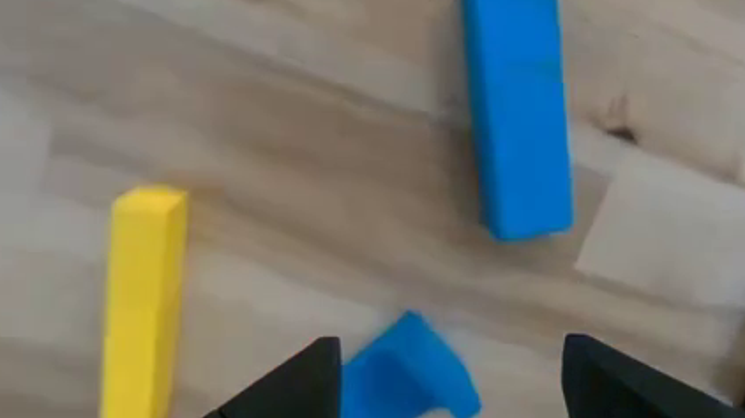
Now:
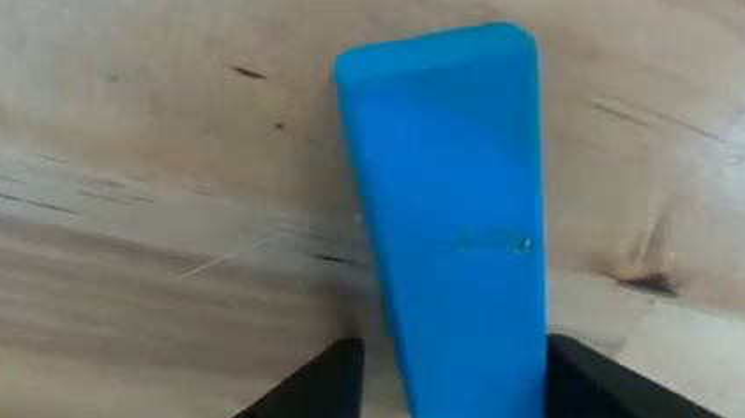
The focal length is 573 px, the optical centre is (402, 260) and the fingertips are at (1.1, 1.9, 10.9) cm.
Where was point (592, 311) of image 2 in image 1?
[591, 153]
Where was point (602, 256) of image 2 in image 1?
[592, 112]
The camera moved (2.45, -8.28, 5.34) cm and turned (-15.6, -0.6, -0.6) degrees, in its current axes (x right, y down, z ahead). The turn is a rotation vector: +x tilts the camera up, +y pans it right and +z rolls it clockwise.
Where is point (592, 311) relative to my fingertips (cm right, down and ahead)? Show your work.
Match in image 1: (591, 153)
Lens distortion: small
With the camera's turn undone = (591, 153) rotated by (15.6, 0.6, 0.6) degrees = (618, -20)
Shift in y = -20 − 311 = -331 px
Pixels from centre = -20 − 260 = -280 px
Depth = (focal length × move down − pixels from centre × move ahead) / shift = (573 × (-8.28) − (-280) × 5.34) / (-331) = (-4744.44 − (-1495.2)) / (-331) = -3249.24 / (-331) = 9.8 cm
Right of the camera = (x − centre x) × depth / focal length = (592 − 402) × 9.8 / 573 = 3.2 cm
Down from the camera = (y − centre y) × depth / focal length = (311 − 260) × 9.8 / 573 = 0.9 cm
From the fingertips = (right, down, depth) − fingertips = (3.2, 0.9, 9.8) − (1.1, 1.9, 10.9) = (2.1, -1.0, -1.1) cm
If I closed now, would that point be between the fingertips? maybe
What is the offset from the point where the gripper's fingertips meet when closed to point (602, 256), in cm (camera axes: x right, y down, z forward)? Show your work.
Match in image 1: (592, 112)
Lens distortion: small
With the camera's turn undone = (592, 112) rotated by (15.6, 0.6, 0.6) degrees = (624, -70)
Shift in y = -70 − 256 = -326 px
Pixels from centre = -70 − 260 = -330 px
Depth = (focal length × move down − pixels from centre × move ahead) / shift = (573 × (-8.28) − (-330) × 5.34) / (-326) = (-4744.44 − (-1762.2)) / (-326) = -2982.24 / (-326) = 9.1 cm
Right of the camera = (x − centre x) × depth / focal length = (602 − 402) × 9.1 / 573 = 3.2 cm
Down from the camera = (y − centre y) × depth / focal length = (256 − 260) × 9.1 / 573 = -0.1 cm
From the fingertips = (right, down, depth) − fingertips = (3.2, -0.1, 9.1) − (1.1, 1.9, 10.9) = (2.1, -2.0, -1.8) cm
If I closed now, would that point be between the fingertips? no
